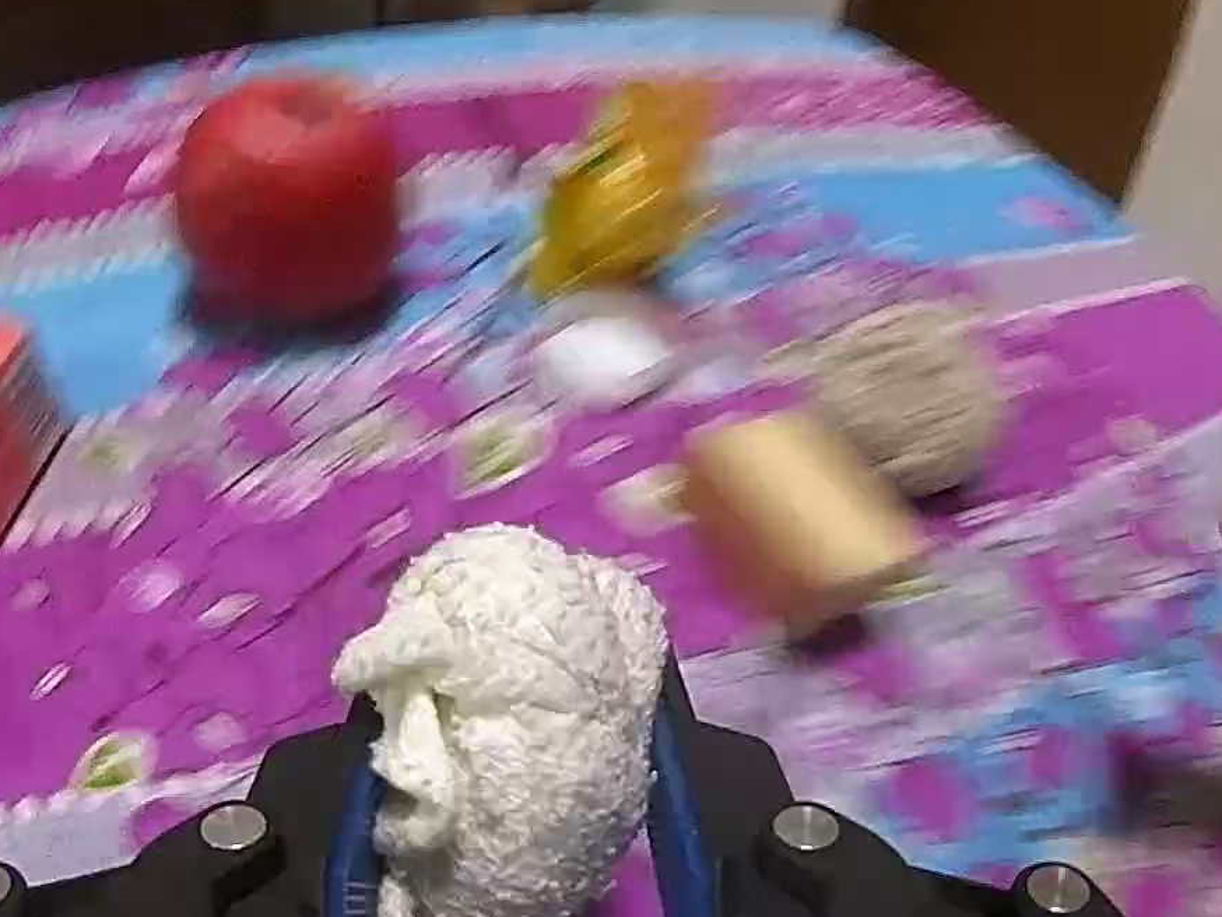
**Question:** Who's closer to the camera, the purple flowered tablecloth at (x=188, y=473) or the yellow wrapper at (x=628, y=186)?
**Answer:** the purple flowered tablecloth

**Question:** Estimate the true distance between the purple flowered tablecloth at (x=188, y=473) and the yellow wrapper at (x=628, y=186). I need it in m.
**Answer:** 0.159 m

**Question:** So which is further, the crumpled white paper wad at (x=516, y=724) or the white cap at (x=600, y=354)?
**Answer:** the white cap

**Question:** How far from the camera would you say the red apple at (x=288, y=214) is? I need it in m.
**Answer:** 0.222 m

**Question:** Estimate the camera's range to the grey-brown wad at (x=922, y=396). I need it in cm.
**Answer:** 20.3 cm

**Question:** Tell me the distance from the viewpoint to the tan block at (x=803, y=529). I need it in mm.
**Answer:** 177 mm

